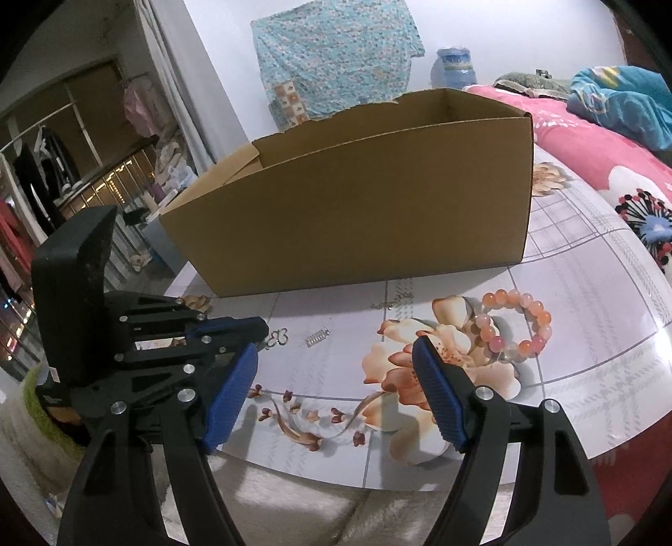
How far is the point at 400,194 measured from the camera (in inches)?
5.68

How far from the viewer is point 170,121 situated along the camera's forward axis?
158.9 cm

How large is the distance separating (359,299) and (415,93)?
0.268 meters

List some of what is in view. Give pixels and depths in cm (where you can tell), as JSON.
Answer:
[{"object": "table", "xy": [588, 319]}, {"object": "thin chain", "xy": [393, 302]}, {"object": "small silver ribbed charm", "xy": [317, 337], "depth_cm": 18.5}, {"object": "gold butterfly pendant", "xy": [277, 337], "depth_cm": 19.7}, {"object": "large open cardboard box", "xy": [378, 219], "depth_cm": 16.0}, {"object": "pink-orange bead bracelet", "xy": [516, 324]}]

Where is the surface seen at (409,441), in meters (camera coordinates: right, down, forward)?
(0.040, 0.085, 0.111)

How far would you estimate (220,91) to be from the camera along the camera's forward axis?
4.296 ft

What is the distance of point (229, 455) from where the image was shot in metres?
0.132

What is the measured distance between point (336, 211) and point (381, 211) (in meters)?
0.029

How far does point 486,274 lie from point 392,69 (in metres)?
2.079

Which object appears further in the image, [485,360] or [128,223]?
[128,223]

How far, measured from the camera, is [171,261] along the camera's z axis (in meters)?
1.392

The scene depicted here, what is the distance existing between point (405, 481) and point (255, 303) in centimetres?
19.5

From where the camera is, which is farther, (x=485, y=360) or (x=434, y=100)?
(x=434, y=100)

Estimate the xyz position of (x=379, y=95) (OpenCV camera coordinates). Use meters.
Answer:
(0.364, -1.443, 1.647)

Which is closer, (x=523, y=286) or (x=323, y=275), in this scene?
(x=523, y=286)

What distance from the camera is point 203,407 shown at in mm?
67

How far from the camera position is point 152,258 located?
1.957 metres

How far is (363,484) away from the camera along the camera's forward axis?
101mm
